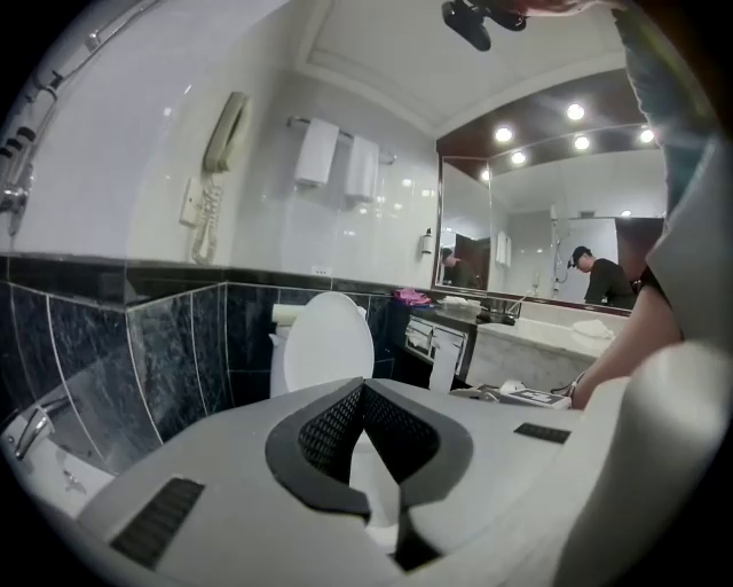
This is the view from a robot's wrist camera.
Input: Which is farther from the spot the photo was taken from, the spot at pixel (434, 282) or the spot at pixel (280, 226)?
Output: the spot at pixel (434, 282)
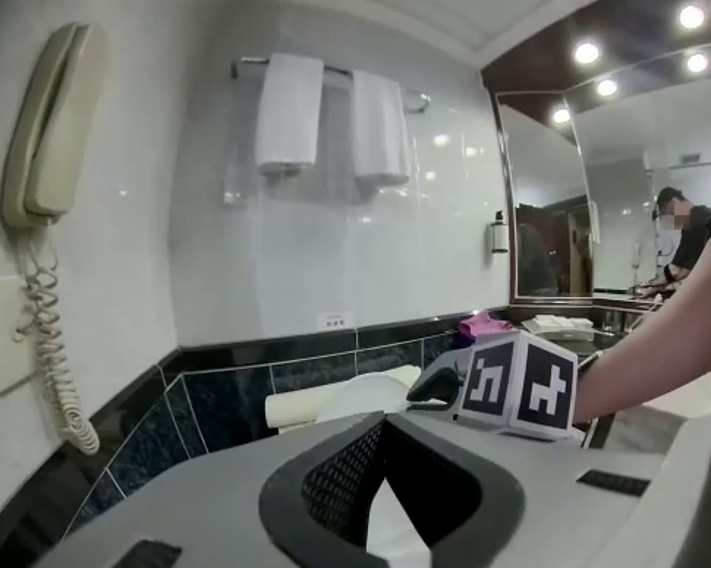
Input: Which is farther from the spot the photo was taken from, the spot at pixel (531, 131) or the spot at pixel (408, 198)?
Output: the spot at pixel (531, 131)
